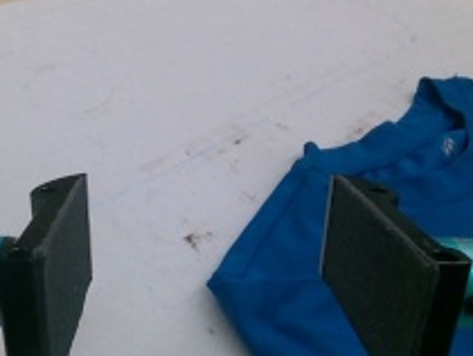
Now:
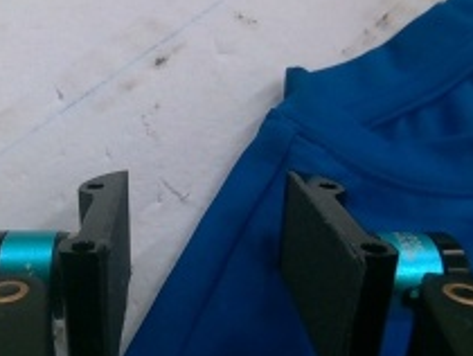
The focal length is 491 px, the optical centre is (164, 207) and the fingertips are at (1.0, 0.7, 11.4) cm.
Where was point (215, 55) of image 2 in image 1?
[265, 141]
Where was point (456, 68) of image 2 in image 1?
[398, 151]
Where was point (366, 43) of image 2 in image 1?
[348, 140]
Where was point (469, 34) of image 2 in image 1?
[407, 137]
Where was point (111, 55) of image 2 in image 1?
[212, 137]
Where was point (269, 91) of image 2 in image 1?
[294, 157]
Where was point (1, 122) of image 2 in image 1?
[159, 162]
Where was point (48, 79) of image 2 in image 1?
[181, 146]
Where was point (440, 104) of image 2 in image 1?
[390, 167]
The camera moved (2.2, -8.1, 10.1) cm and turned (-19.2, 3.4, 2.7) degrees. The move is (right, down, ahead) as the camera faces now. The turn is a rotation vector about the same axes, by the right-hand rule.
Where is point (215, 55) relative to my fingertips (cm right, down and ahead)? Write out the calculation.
In image 1: (265, 141)
Lens distortion: small
Without the rotation = (265, 141) rotated by (19.2, -3.4, -2.7) degrees = (237, -45)
Parallax in y = -45 − 55 = -100 px
Pixels from centre = -45 − 207 = -252 px
Depth = (focal length × move down − pixels from centre × move ahead) / parallax = (491 × (-8.1) − (-252) × 10.1) / (-100) = (-3977.1 − (-2545.2)) / (-100) = -1431.9 / (-100) = 14.3 cm
Right of the camera = (x − centre x) × depth / focal length = (215 − 164) × 14.3 / 491 = 1.5 cm
Down from the camera = (y − centre y) × depth / focal length = (55 − 207) × 14.3 / 491 = -4.4 cm
From the fingertips = (right, down, depth) − fingertips = (1.5, -4.4, 14.3) − (1.0, 0.7, 11.4) = (0.5, -5.1, 2.9) cm
Between the fingers? no
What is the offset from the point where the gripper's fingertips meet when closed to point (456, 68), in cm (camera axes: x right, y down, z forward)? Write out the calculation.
In image 1: (398, 151)
Lens distortion: small
Without the rotation = (398, 151) rotated by (19.2, -3.4, -2.7) degrees = (378, -37)
Parallax in y = -37 − 68 = -105 px
Pixels from centre = -37 − 207 = -244 px
Depth = (focal length × move down − pixels from centre × move ahead) / parallax = (491 × (-8.1) − (-244) × 10.1) / (-105) = (-3977.1 − (-2464.4)) / (-105) = -1512.7 / (-105) = 14.4 cm
Right of the camera = (x − centre x) × depth / focal length = (456 − 164) × 14.4 / 491 = 8.6 cm
Down from the camera = (y − centre y) × depth / focal length = (68 − 207) × 14.4 / 491 = -4.1 cm
From the fingertips = (right, down, depth) − fingertips = (8.6, -4.1, 14.4) − (1.0, 0.7, 11.4) = (7.6, -4.8, 3.0) cm
Between the fingers? no
